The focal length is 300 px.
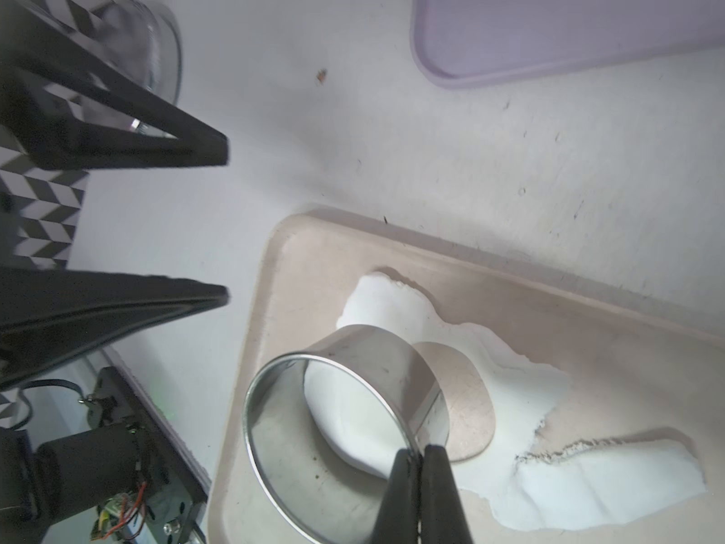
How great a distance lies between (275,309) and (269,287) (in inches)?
0.66

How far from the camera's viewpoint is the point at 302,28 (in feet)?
0.773

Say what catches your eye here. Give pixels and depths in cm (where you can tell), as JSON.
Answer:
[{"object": "shiny round metal cutter ring", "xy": [368, 348]}, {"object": "ragged white dough sheet", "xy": [527, 391], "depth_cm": 14.5}]

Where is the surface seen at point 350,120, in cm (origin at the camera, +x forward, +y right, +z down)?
(20.9, -0.6, -9.5)

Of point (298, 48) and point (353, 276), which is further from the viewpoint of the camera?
point (298, 48)

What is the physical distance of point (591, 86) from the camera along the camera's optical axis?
13.9cm

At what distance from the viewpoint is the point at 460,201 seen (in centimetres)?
16.8

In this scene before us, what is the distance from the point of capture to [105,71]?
0.129m

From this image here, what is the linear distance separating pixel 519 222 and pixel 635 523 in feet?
0.449

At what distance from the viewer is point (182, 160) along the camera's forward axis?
0.152m

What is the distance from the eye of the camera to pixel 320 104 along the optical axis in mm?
224

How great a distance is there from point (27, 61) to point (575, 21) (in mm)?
223

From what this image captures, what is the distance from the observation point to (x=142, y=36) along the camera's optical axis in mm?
314

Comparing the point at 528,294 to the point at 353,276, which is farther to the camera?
the point at 353,276

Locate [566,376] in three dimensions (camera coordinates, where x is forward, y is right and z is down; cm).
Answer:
(13.7, 9.9, 4.7)

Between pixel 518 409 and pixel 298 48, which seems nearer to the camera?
pixel 518 409

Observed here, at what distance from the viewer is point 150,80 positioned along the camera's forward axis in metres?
0.308

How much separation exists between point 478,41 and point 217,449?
0.344 meters
